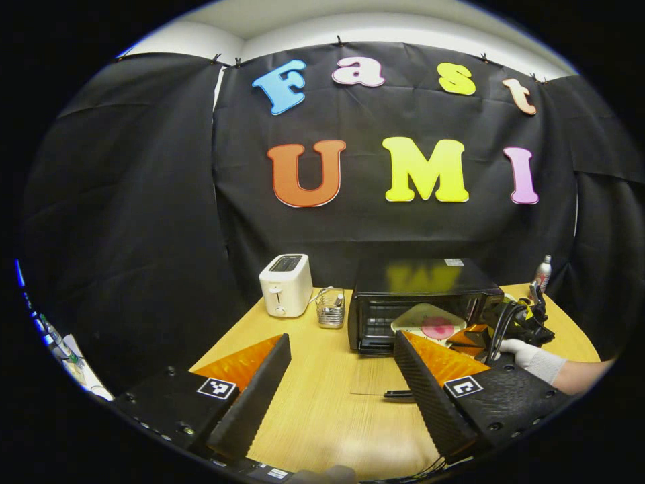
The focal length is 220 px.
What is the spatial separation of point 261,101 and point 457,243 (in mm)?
1069

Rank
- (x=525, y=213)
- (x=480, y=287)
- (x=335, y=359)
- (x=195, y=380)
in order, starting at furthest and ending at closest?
(x=525, y=213) > (x=335, y=359) > (x=480, y=287) > (x=195, y=380)

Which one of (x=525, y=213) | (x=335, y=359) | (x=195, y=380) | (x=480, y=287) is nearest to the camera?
(x=195, y=380)

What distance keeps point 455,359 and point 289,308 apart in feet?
1.81

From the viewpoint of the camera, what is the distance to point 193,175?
0.69 m

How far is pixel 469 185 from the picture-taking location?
670mm

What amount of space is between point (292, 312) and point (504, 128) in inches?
47.69

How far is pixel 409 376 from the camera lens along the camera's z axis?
94 mm

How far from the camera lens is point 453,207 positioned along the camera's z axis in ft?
2.28

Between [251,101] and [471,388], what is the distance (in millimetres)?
1104

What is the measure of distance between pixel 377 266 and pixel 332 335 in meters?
0.24

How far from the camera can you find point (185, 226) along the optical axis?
68.2cm

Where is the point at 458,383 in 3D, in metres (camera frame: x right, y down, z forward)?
(0.055, 0.068, 0.057)

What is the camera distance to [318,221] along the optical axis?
0.80 m

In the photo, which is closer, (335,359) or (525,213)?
(335,359)

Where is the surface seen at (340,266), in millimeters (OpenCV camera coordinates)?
(69, 109, 829)

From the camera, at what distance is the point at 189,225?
0.70 metres

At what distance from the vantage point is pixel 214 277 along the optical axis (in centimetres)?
81.0

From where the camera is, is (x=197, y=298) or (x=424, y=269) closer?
(x=424, y=269)

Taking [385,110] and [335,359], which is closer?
[335,359]

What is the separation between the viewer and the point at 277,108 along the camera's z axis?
0.73m

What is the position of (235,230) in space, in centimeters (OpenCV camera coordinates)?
(-37.3, -5.8, 86.4)

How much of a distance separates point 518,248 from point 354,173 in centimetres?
80.5
